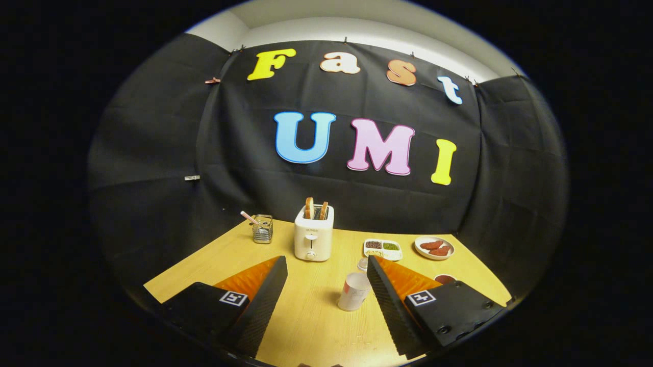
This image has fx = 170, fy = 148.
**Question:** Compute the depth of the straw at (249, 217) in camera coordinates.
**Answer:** 20.8 inches, roughly.

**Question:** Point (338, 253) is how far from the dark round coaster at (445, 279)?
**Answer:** They're about 14.6 inches apart.

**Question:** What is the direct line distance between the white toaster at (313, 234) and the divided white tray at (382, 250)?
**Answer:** Roughly 11.5 inches in a straight line.

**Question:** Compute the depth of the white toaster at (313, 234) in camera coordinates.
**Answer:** It's roughly 18.4 inches from the lens.

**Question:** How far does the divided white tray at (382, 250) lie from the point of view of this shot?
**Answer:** I'd estimate 22.6 inches.

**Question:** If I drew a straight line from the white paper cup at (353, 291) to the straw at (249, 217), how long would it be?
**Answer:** I'd say 17.2 inches.

